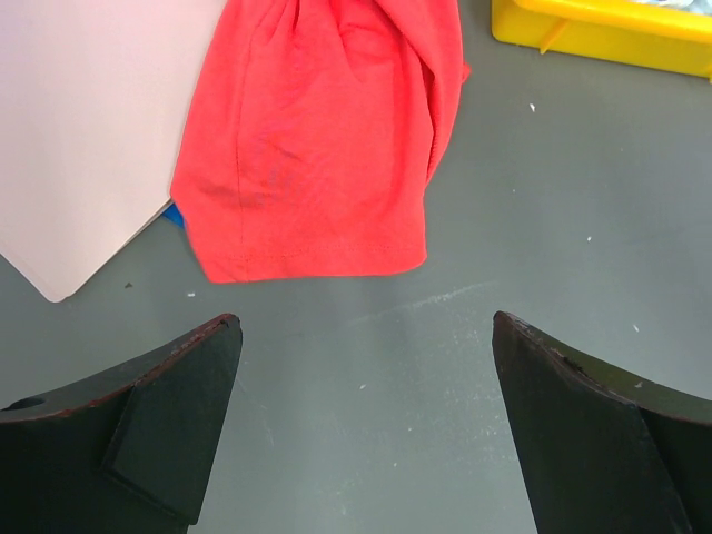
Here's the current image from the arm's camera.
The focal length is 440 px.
The surface at (x=146, y=55) sits 26.3 cm from the camera.
The camera sees the surface at (x=348, y=454) at a depth of 26.4 cm.
In this photo, of the surface at (x=661, y=492) and the surface at (x=520, y=117), the more distant one is the surface at (x=520, y=117).
The surface at (x=592, y=46) sits 32.2 cm from the camera.
The camera's distance to the surface at (x=36, y=207) comes out to 25.0 cm.
Going straight from the surface at (x=661, y=492) to the surface at (x=36, y=207) covers 30.7 cm.
